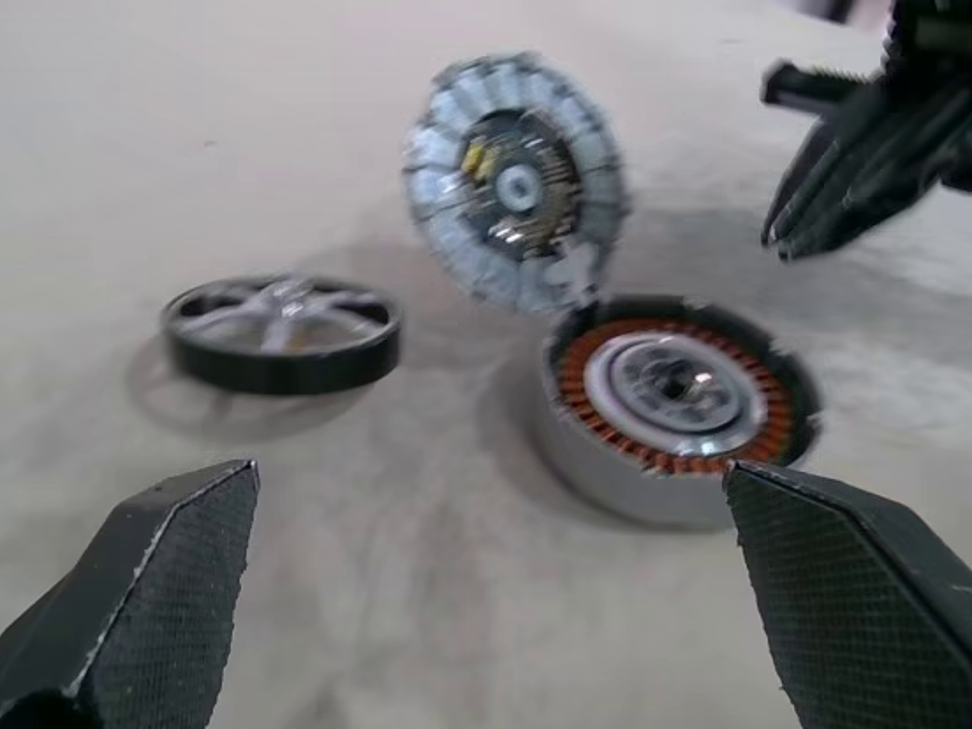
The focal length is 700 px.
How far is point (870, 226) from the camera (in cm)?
20.3
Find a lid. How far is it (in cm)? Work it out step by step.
Position in the image: (518, 194)
Edges: (488, 56), (542, 311)
Span in pixels = √((542 − 488)² + (311 − 56)²) = 261 px
True span ≈ 9.1 cm
Distance = focal length × true span / span in pixels = 700 × 9.1 / 261 = 24.4 cm
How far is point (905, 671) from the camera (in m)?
0.065
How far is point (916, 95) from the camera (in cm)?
19.8
